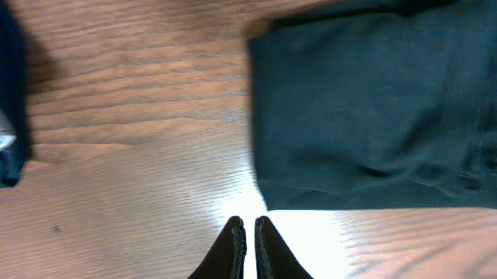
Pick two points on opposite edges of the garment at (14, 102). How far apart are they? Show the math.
Actual size ≈ 13.3 cm
Edges: (14, 20), (14, 184)
Size in the image = 184 − 20 = 164 px
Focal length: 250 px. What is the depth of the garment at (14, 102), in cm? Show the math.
Depth = focal length × actual size ÷ size in the image = 250 × 13.3 ÷ 164 = 20.3 cm
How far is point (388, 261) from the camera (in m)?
0.264
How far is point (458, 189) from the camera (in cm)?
24.2
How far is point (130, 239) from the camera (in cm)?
24.6
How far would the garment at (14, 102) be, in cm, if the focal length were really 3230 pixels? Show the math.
Depth = focal length × actual size ÷ size in the image = 3230 × 13.3 ÷ 164 = 261.9 cm
